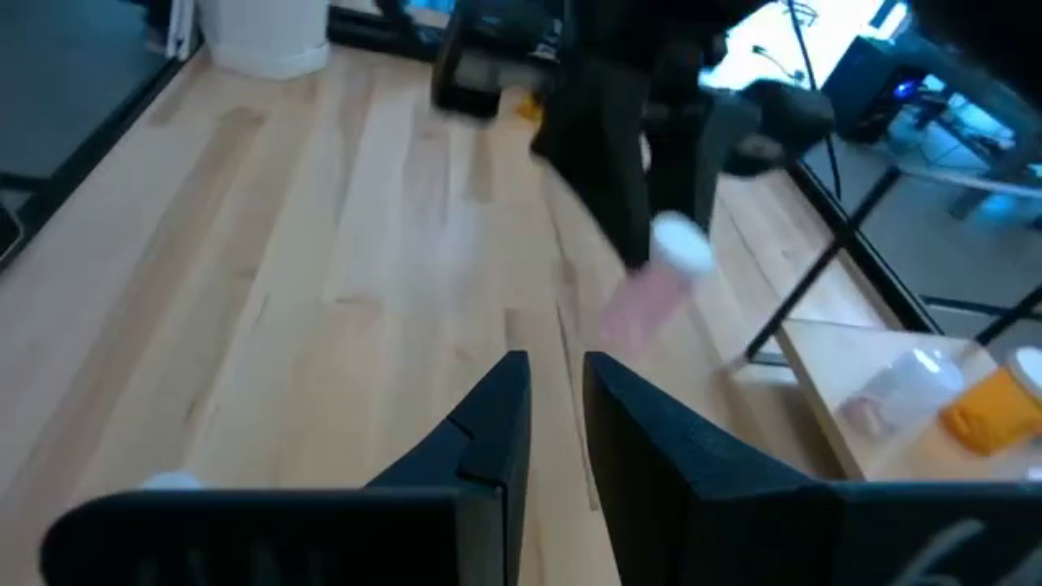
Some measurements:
Question: the white cap at (681,249), width
I need it in mm.
Answer: 28

Question: Which is closest to the camera between the orange bottle at (993,417) and the white cap at (681,249)?
Answer: white cap

